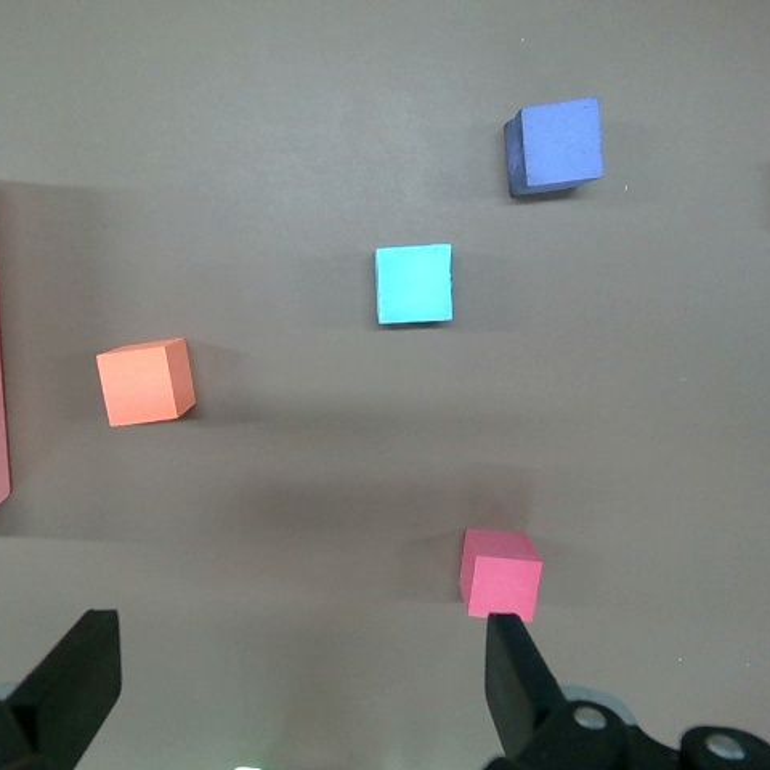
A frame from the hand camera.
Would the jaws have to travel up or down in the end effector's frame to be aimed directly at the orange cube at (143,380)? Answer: up
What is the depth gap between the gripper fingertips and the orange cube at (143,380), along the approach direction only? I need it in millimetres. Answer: roughly 359 millimetres
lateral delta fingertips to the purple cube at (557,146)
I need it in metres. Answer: right by 0.172 metres
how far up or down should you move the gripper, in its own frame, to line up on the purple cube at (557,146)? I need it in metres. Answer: up by 0.221 metres
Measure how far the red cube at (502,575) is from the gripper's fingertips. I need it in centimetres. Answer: roughly 41.6 centimetres
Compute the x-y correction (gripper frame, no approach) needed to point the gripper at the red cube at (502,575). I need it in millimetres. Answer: right by 147 millimetres; down by 130 millimetres
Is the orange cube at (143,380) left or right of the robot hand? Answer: left
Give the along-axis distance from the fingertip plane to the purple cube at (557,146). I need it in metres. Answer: roughly 0.328 metres
